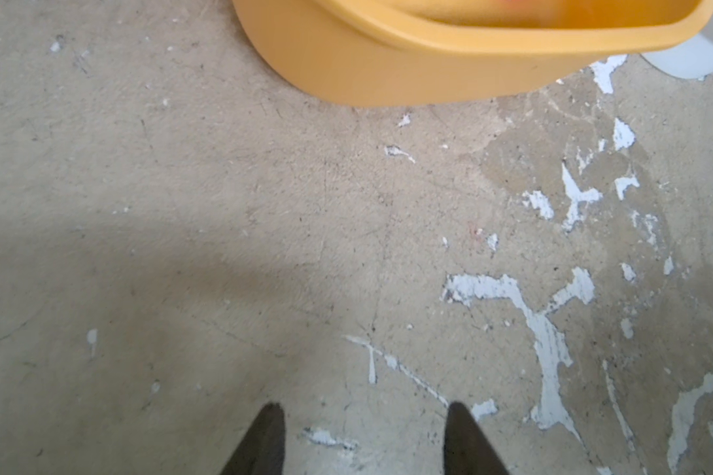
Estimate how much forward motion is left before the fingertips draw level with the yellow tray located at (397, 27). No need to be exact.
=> 3 centimetres in the pointing direction.
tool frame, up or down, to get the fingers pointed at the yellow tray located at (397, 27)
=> Go up.
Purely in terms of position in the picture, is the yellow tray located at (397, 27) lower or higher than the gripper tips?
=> In the picture, the yellow tray located at (397, 27) appears higher than the gripper tips.
